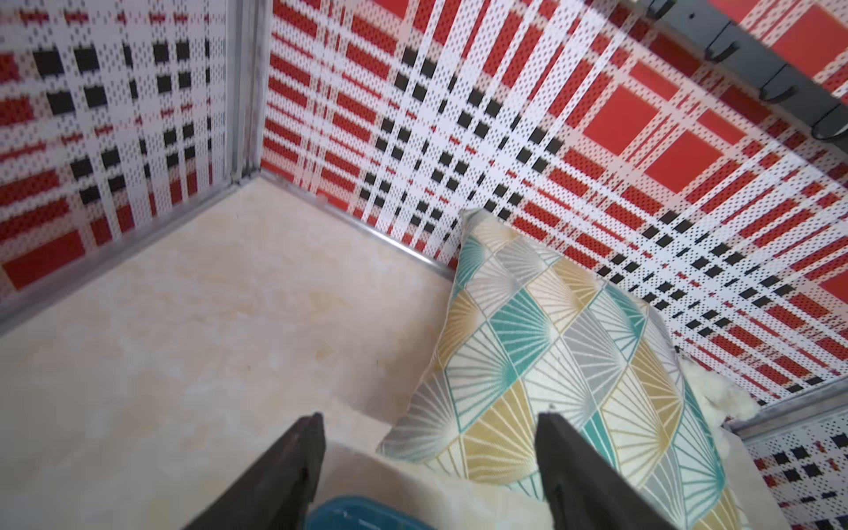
Distance from the fingertips to the pillow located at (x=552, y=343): 27 centimetres.
